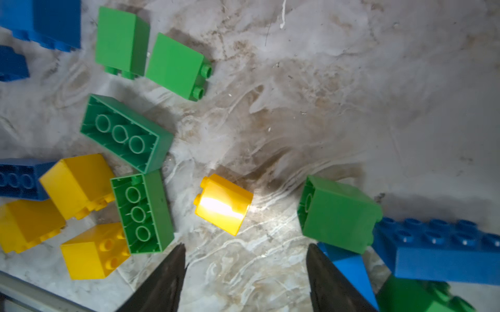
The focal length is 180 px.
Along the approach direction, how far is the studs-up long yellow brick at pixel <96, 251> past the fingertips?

~3.7 centimetres

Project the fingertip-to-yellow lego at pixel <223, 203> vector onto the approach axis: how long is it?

~4.5 centimetres

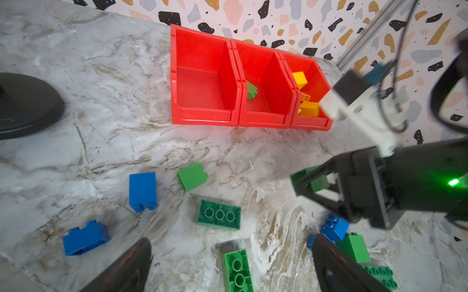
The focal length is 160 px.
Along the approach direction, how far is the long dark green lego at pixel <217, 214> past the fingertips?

~12.0 centimetres

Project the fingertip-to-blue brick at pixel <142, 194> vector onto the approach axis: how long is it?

~10.8 centimetres

